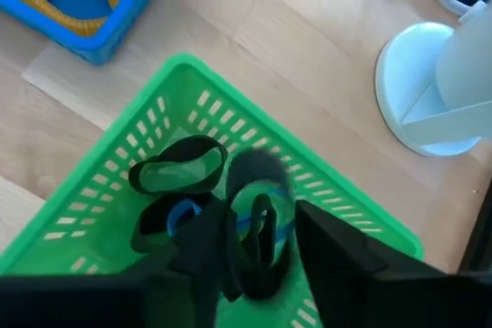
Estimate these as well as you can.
Question: Report the distance the green basket at column 218, row 182 lies ahead of the fingertips along the gripper's heading.
Answer: about 4.6 centimetres

Question: is the gripper right of the green basket at column 218, row 182
Answer: yes

